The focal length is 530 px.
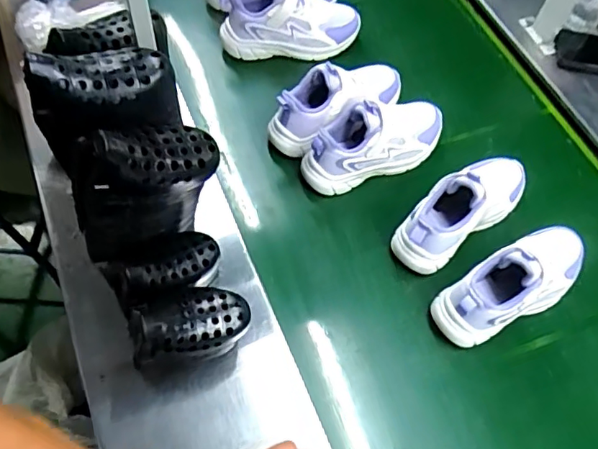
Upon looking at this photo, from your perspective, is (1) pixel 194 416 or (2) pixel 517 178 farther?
(2) pixel 517 178

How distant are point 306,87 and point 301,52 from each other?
153 millimetres

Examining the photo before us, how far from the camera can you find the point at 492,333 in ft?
2.170

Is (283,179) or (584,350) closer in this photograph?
(584,350)

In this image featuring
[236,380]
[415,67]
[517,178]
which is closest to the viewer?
[236,380]

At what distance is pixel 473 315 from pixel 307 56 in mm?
523

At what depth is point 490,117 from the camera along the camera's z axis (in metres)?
0.886

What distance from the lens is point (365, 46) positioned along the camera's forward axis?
982 millimetres

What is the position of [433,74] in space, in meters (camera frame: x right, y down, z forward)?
(0.229, -0.255, 0.942)

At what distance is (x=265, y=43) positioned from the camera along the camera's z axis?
2.897 ft

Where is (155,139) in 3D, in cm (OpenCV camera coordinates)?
(-14.6, -8.5, 54.1)

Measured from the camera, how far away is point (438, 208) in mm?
732

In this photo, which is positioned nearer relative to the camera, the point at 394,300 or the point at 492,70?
the point at 394,300

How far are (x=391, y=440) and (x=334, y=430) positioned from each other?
0.224 feet

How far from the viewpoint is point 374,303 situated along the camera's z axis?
28.01 inches

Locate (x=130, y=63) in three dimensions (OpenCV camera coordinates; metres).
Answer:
(-0.177, -0.167, 0.563)

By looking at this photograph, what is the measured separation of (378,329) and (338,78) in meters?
0.347

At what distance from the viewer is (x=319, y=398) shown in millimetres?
641

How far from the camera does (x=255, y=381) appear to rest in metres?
0.625

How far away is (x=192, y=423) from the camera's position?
588 millimetres

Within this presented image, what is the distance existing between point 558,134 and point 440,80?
208 mm

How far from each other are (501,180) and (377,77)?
0.239 m

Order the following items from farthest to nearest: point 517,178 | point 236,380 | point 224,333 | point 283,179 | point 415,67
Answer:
point 415,67 → point 283,179 → point 517,178 → point 236,380 → point 224,333
